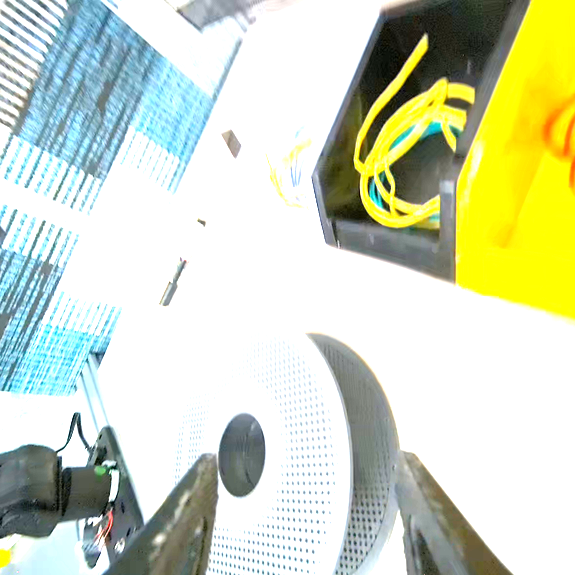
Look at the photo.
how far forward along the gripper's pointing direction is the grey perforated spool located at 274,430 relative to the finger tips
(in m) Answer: Around 0.104 m
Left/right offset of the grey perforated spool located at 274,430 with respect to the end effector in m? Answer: 0.021 m to the left
